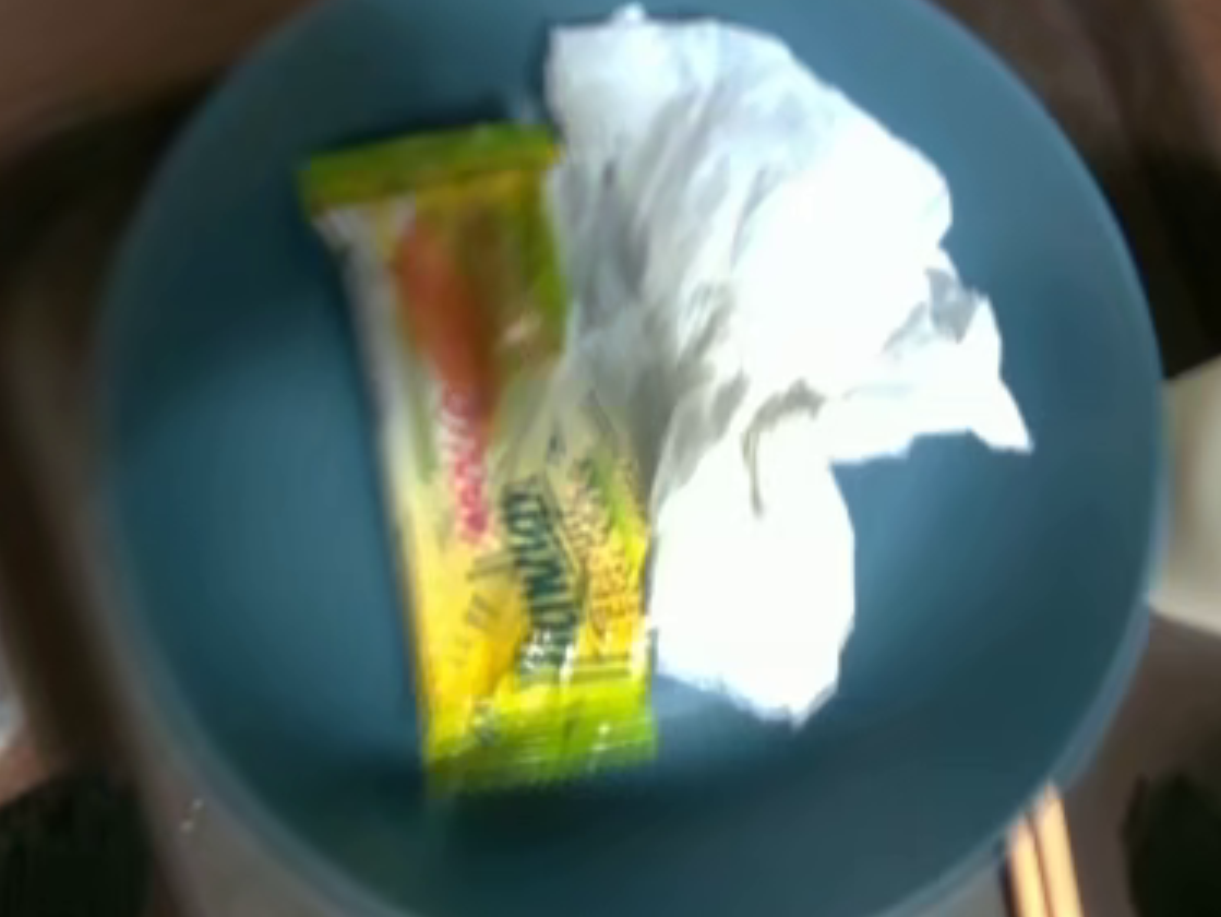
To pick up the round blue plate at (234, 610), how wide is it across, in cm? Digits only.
20.0
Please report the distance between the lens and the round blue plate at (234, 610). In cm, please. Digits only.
20.4
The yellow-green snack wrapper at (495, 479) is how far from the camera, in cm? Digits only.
21.5
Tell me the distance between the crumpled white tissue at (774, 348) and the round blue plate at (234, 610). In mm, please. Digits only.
117
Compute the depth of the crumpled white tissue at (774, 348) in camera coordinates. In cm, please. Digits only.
21.4
